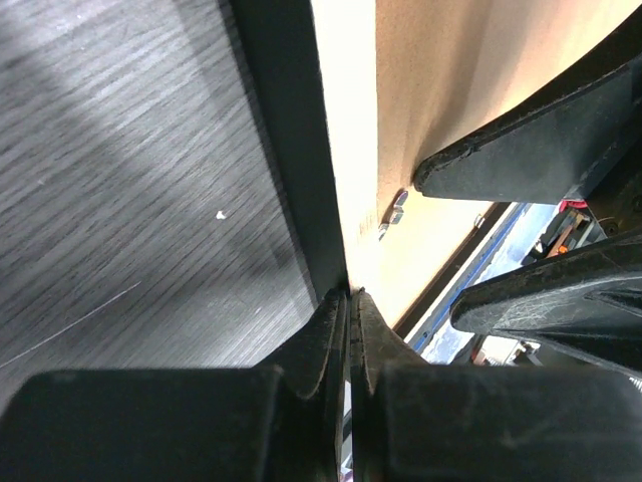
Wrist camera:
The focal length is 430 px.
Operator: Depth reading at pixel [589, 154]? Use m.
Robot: About 0.150 meters.
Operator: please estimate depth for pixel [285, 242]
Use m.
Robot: About 0.134 meters.
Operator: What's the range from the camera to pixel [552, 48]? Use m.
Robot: About 0.219 meters.
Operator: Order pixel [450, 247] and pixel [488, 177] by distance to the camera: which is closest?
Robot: Pixel [488, 177].
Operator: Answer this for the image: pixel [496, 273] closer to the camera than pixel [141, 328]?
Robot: Nope.
